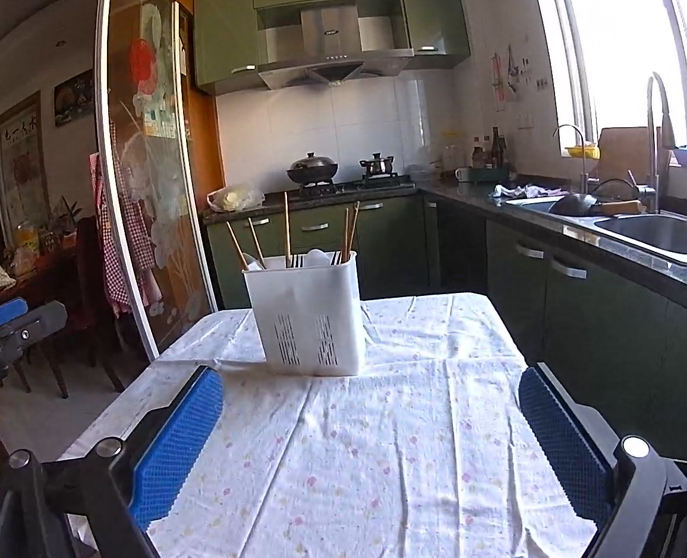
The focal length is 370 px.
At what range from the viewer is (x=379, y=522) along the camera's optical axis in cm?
25.6

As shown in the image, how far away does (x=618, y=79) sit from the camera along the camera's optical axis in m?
1.01

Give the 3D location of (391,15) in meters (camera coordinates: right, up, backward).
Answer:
(0.314, 1.865, -2.095)

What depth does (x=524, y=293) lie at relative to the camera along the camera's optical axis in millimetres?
960

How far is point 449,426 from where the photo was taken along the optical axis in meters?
0.35

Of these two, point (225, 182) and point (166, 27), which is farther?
point (225, 182)

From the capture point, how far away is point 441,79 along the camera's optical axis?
2.33m

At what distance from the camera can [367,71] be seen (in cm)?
214.8

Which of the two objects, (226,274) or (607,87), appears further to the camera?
(226,274)

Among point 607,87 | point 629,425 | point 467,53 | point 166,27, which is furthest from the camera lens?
point 467,53

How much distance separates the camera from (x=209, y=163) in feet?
7.39

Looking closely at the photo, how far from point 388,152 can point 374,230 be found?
0.74 metres

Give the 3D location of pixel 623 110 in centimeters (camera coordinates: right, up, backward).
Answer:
(112.8, 68.5, -104.9)

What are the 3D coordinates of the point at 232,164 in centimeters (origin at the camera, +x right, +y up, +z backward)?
(-80.1, 81.3, -245.3)

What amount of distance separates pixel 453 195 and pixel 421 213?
504 mm

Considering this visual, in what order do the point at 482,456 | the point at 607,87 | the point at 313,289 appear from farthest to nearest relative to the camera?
the point at 607,87 → the point at 313,289 → the point at 482,456

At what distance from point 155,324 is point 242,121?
5.366 ft

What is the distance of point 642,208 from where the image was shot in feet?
2.29

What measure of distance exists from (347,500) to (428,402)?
0.16 meters

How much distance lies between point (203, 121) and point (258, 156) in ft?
1.56

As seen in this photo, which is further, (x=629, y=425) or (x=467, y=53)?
(x=467, y=53)

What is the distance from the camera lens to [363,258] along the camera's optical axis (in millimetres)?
2140

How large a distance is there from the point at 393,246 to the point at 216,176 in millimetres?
1299
